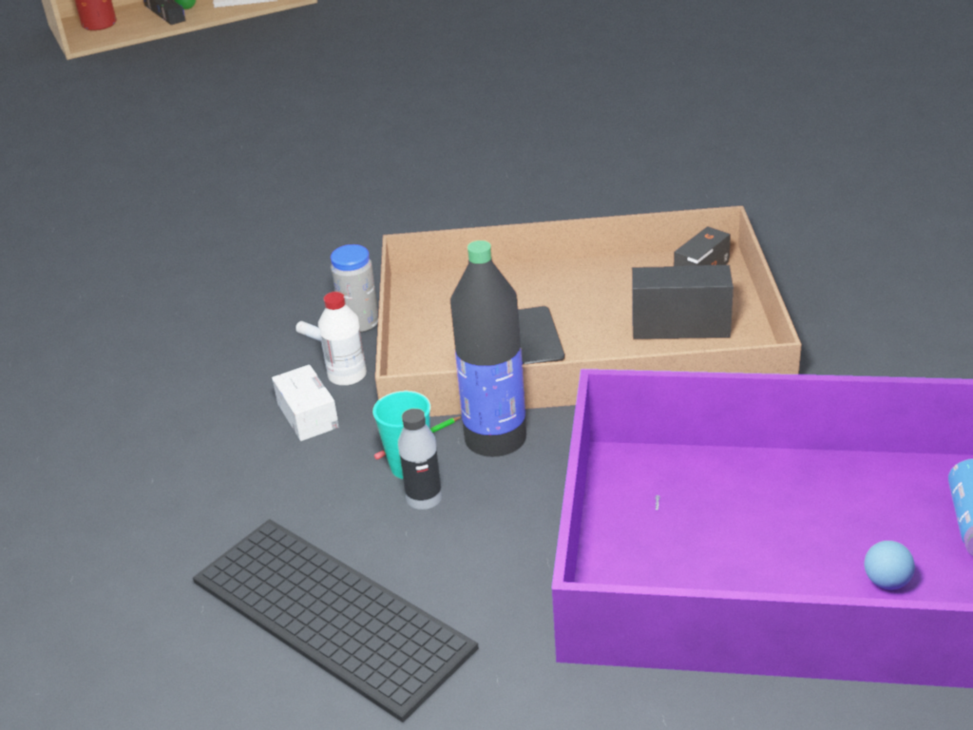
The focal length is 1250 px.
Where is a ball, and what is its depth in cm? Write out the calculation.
Position in the image: (889, 565)
Edges: (865, 565), (914, 565)
Apparent span = 914 − 865 = 49 px
Real span ≈ 5.5 cm
Distance from the camera = focal length × real span / apparent span = 1250 × 5.5 / 49 = 140.3 cm
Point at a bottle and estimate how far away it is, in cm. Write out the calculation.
Position in the image: (419, 461)
Edges: (400, 460), (437, 456)
Apparent span = √((437 − 400)² + (460 − 456)²) = 37 px
Real span ≈ 4.8 cm
Distance from the camera = focal length × real span / apparent span = 1250 × 4.8 / 37 = 162.2 cm
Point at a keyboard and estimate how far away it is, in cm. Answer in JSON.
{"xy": [337, 618], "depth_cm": 148.7}
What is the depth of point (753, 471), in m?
1.66
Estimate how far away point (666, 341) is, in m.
1.91
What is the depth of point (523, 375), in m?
1.78
